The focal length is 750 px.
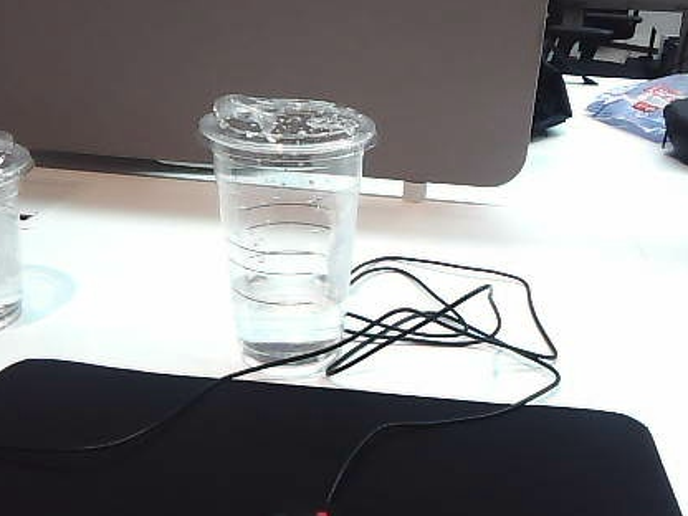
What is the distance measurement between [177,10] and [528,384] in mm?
457

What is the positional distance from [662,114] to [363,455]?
2.477 ft

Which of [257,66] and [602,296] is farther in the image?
[257,66]

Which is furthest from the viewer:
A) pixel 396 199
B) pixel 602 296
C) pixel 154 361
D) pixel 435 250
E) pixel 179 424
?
pixel 396 199

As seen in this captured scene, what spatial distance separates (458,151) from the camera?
686 mm

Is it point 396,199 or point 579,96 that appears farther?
point 579,96

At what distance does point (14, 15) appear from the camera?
2.318 feet

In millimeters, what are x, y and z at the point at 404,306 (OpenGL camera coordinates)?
(42, -34, -520)

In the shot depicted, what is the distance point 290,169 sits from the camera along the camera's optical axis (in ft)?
1.237

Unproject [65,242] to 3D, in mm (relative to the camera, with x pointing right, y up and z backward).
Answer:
(-221, 12, -608)

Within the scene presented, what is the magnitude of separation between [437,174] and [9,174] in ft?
1.243

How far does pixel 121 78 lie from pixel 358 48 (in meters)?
0.227

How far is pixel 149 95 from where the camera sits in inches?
28.23

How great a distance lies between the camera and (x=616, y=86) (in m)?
1.151

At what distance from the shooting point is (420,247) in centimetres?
62.0

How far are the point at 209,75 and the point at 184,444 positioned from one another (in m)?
0.417

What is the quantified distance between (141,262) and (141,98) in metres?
0.212

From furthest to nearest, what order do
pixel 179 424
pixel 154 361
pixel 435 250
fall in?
pixel 435 250 → pixel 154 361 → pixel 179 424

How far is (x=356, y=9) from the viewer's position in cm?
64.7

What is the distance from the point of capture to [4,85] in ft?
2.428

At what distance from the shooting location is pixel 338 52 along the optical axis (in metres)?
0.666

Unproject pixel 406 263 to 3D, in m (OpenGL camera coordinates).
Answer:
(0.049, -0.005, -0.588)
